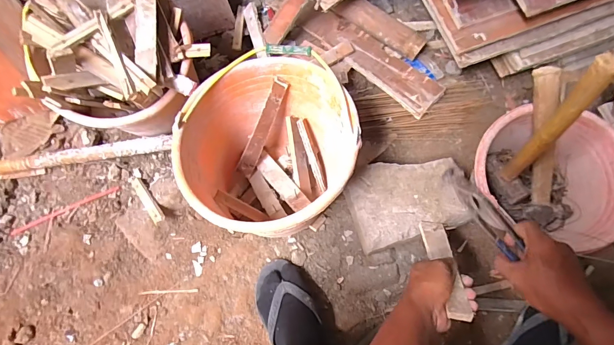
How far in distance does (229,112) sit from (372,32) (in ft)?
1.442

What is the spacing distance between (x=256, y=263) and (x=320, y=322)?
0.555ft

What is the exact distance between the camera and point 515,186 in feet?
2.169

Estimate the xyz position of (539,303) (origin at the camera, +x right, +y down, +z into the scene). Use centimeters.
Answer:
(26.3, 14.9, 39.4)

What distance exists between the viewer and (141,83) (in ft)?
1.770

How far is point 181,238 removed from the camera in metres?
0.708

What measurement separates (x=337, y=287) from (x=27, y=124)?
0.818 m

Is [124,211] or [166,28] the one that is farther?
[124,211]

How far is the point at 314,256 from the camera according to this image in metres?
0.702

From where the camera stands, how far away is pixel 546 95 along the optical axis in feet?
1.898

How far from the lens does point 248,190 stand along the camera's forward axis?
71.1cm

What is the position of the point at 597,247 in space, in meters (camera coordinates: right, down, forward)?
(0.458, 0.120, 0.558)

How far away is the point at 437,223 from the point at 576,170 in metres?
0.303

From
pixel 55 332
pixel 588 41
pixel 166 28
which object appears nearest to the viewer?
pixel 166 28

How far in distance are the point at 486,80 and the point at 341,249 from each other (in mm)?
556

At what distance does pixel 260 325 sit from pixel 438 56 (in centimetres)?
75.8

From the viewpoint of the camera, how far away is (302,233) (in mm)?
709

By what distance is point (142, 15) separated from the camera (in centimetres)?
56.6

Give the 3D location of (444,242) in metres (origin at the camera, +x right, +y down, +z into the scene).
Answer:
(0.223, 0.116, 0.567)

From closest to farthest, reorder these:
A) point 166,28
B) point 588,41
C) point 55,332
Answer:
1. point 166,28
2. point 55,332
3. point 588,41

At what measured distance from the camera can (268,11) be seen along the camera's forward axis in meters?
0.908

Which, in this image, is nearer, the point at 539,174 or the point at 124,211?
the point at 539,174

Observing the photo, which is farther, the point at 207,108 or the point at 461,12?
the point at 461,12
